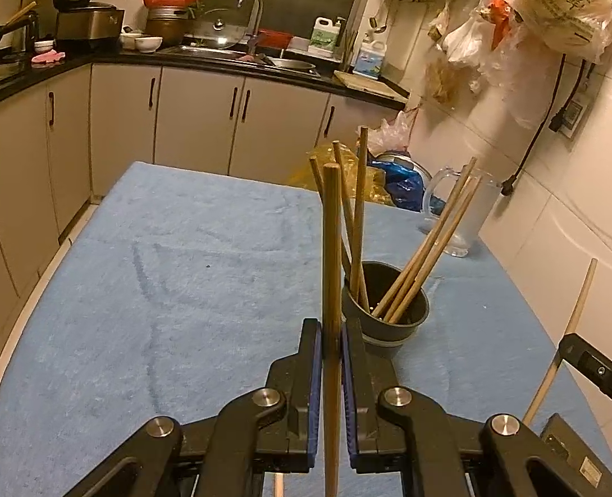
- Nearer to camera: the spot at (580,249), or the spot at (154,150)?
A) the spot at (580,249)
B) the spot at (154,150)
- A
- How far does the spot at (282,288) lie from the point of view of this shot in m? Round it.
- 0.4 m
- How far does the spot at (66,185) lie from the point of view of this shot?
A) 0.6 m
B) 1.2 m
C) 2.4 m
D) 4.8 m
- B
